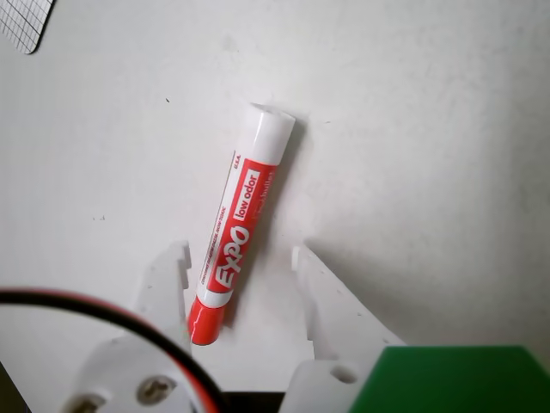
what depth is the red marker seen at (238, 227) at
12.3 centimeters.
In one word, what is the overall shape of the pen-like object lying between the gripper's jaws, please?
Cylindrical
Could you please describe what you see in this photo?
A dry-erase marker with an Expo label lies on a plain, pale surface, with the two jaws of a gripper reaching in from the bottom edge. A dark cable curves across the lower left, a green object sits at the lower right, and part of an item with a grid pattern shows in the upper left corner.
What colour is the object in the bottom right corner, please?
It is green.
